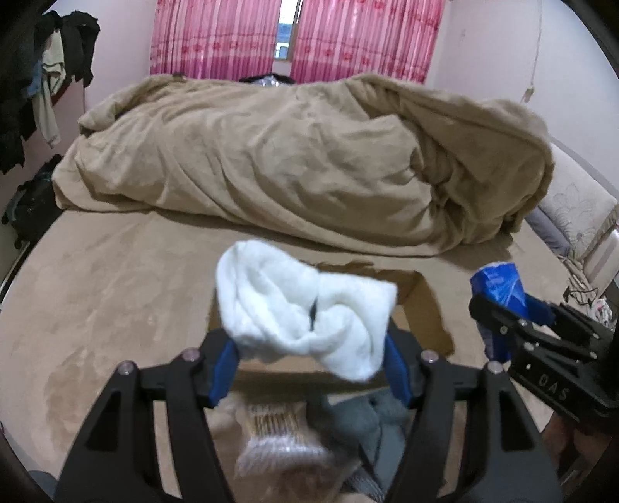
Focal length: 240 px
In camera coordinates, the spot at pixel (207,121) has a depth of 34.5 cm.
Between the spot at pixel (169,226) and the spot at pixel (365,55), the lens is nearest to the spot at pixel (169,226).
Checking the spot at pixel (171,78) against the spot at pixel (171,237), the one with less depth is the spot at pixel (171,237).
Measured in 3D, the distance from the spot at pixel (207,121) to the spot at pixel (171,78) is 34.9 cm.
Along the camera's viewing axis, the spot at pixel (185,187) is 34.1 cm out.
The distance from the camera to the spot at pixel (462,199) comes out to 39.1 cm.
